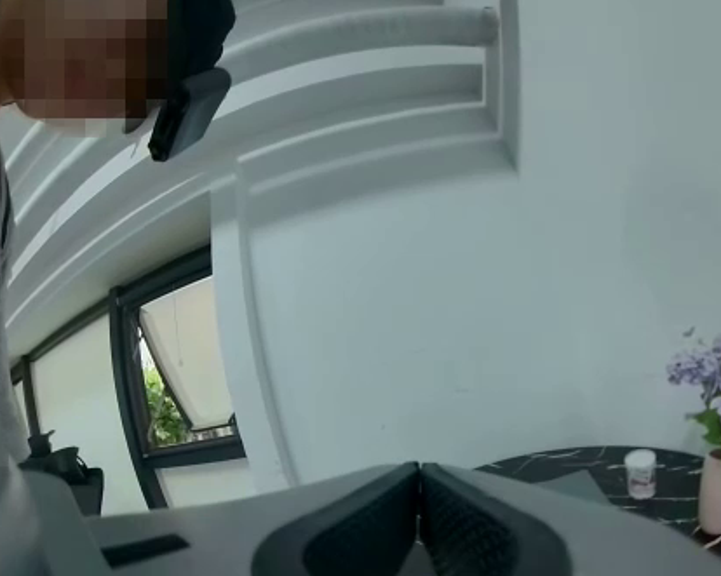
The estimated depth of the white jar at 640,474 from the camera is 20.2 centimeters.
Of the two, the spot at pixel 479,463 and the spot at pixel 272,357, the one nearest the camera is the spot at pixel 479,463.
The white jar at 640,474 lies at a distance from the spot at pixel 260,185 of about 128.4 centimeters.
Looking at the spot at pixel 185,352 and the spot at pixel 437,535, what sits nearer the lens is the spot at pixel 437,535.
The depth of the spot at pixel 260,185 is 94.7 centimeters.
